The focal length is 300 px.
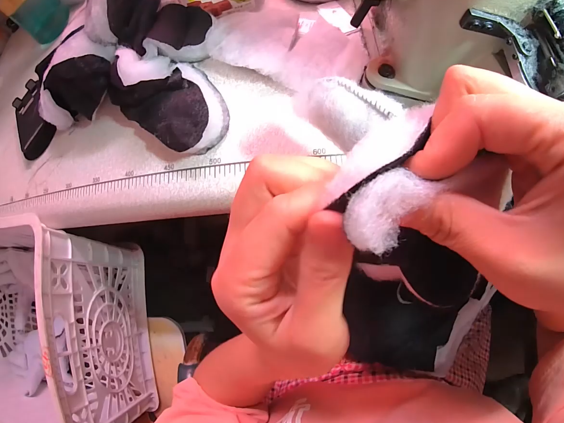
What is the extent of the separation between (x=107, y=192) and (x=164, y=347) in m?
0.34

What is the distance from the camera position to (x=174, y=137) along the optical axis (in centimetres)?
25.8

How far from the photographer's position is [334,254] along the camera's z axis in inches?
3.94

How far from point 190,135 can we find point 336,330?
8.50 inches

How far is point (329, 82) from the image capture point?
0.19 meters

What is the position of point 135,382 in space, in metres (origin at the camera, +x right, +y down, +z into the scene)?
(-0.275, 0.301, 0.420)

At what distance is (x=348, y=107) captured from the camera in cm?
17.9

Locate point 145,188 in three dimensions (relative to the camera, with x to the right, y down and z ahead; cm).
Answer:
(-14.3, -2.5, 28.6)

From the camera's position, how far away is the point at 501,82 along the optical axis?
3.01 inches

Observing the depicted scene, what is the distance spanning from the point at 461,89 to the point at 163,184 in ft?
0.89

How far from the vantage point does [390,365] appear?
29.7cm

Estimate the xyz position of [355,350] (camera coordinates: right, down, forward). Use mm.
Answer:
(88, 175, 334)

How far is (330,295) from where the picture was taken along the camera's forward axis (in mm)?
104

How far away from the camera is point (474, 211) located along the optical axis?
0.08 meters

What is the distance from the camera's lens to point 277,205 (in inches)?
4.00
